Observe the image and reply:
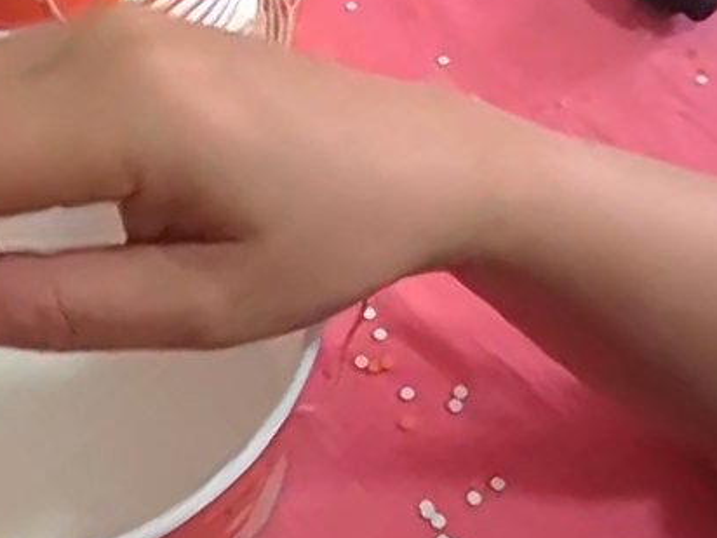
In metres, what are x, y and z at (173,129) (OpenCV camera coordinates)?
(-0.031, -0.024, 0.169)

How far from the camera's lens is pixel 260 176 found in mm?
180

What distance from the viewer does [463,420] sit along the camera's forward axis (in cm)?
38.6

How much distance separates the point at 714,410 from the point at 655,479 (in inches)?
2.63

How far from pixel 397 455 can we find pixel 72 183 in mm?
239

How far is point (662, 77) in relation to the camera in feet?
1.563

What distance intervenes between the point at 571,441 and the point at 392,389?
7.0 centimetres

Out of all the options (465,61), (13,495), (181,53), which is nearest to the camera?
(181,53)

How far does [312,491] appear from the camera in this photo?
0.370 meters

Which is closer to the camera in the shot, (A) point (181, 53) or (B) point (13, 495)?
(A) point (181, 53)

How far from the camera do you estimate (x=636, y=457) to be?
0.373 m

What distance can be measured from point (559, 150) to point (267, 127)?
0.096m

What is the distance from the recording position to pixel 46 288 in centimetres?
18.0

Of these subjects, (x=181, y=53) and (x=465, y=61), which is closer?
(x=181, y=53)

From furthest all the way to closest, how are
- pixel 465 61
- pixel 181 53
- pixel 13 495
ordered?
pixel 465 61 → pixel 13 495 → pixel 181 53

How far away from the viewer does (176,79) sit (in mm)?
169

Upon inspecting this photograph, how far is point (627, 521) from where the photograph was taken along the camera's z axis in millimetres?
367

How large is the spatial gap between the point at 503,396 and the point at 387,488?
0.187 feet

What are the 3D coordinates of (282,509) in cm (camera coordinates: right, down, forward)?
(-2.8, 8.6, 36.5)

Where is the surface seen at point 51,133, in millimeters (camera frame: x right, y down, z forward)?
(-50, -22, 162)

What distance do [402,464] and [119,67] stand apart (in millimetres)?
244

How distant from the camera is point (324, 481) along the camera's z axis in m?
0.373
